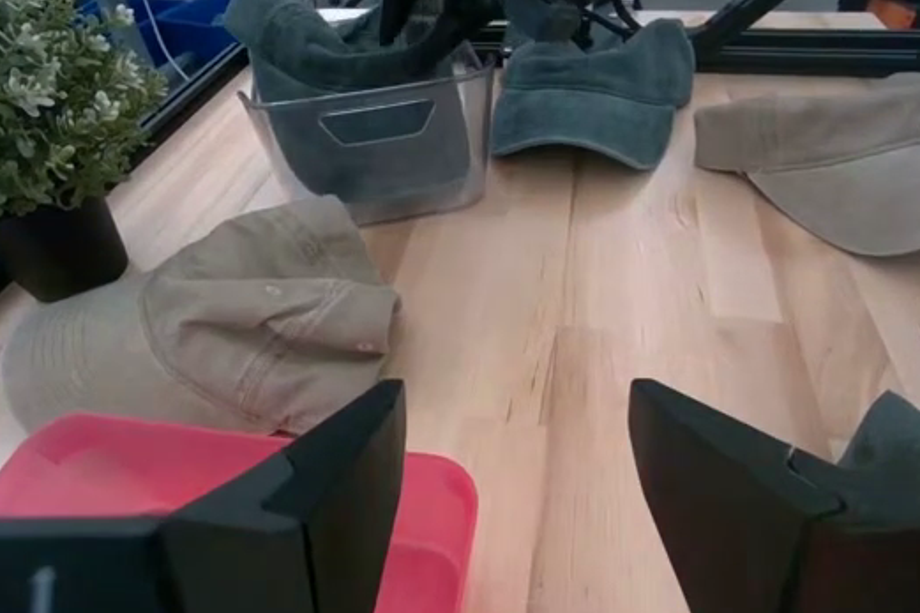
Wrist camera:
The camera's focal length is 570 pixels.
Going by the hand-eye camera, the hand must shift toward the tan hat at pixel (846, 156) up.
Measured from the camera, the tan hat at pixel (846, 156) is 39.4 cm away.
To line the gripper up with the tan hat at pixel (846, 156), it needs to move 25.1 cm to the right.
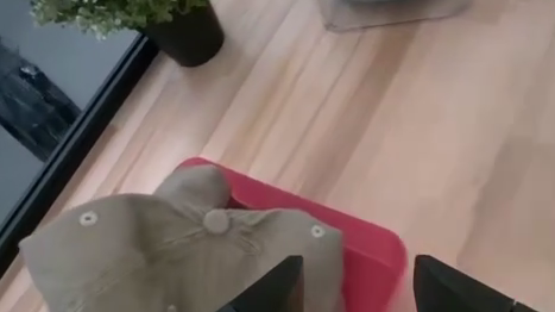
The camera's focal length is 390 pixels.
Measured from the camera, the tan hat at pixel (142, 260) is 21.1 cm away.
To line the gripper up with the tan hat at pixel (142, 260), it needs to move 11.2 cm to the left.
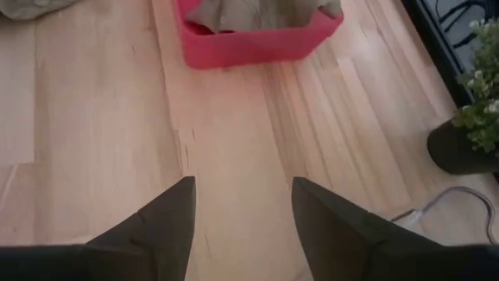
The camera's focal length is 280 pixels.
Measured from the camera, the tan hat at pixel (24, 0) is 32.4 cm away.
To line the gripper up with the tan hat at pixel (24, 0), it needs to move 24.1 cm to the left.
